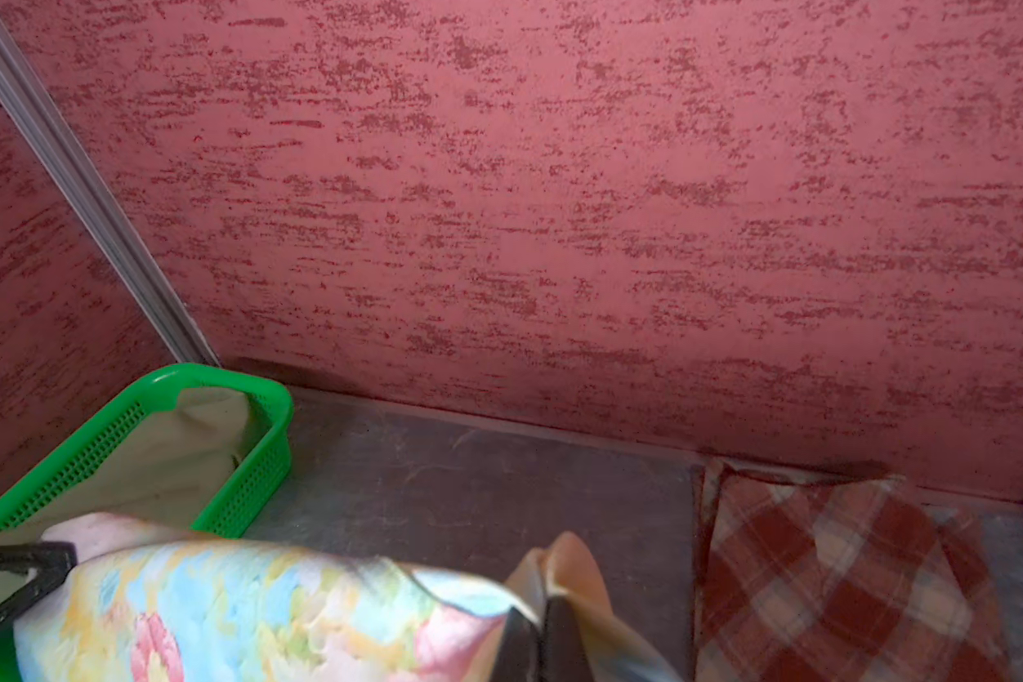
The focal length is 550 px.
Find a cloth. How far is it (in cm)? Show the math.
Pixel: (846, 625)
Endpoints: (697, 592), (1000, 618)
Span in pixels = √((1000 − 697)² + (618 − 592)²) = 304 px
Real span ≈ 25.9 cm
Distance from the camera = focal length × real span ÷ span in pixels = 550 × 25.9 ÷ 304 = 46.9 cm
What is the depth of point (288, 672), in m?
0.17
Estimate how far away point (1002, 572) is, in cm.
51.6
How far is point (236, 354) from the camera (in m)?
0.87
